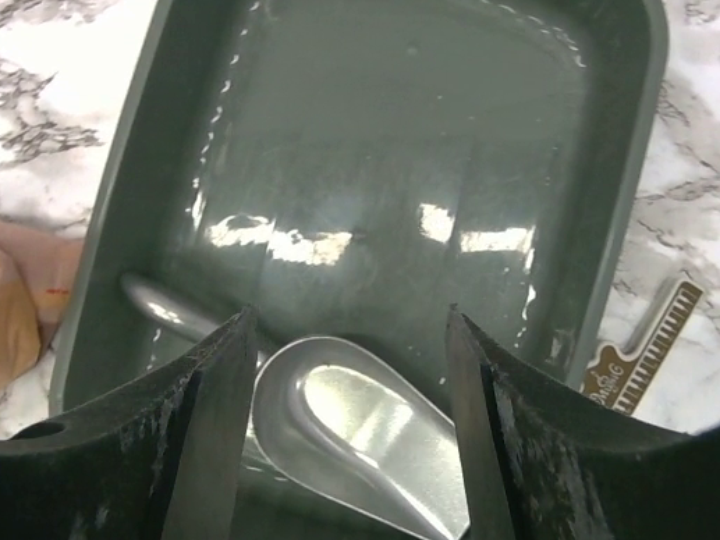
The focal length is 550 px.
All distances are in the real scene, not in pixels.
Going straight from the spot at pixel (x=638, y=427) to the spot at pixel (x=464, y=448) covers 5.4 centimeters.
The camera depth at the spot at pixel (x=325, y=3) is 33.2 centimeters.
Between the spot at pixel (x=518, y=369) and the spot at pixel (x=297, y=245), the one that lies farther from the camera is the spot at pixel (x=297, y=245).
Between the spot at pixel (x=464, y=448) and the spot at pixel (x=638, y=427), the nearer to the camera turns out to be the spot at pixel (x=638, y=427).
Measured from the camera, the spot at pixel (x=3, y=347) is 28.9 centimeters away.
